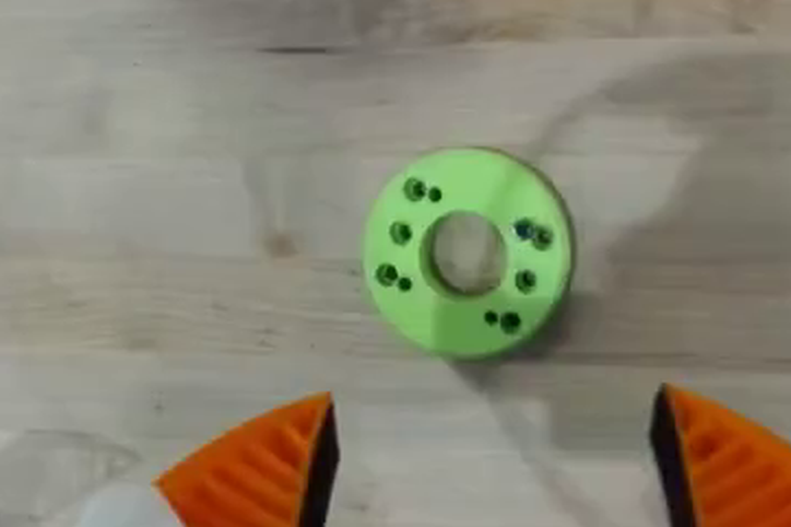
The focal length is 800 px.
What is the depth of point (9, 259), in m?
0.395
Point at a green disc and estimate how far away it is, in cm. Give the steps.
Location: (457, 182)
Opposite edges: (363, 253), (571, 253)
Apparent span = 571 - 363 = 208 px
Real span: about 8.9 cm
Distance = focal length * real span / apparent span = 800 * 8.9 / 208 = 34.2 cm
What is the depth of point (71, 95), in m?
0.372
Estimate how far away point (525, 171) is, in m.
0.329
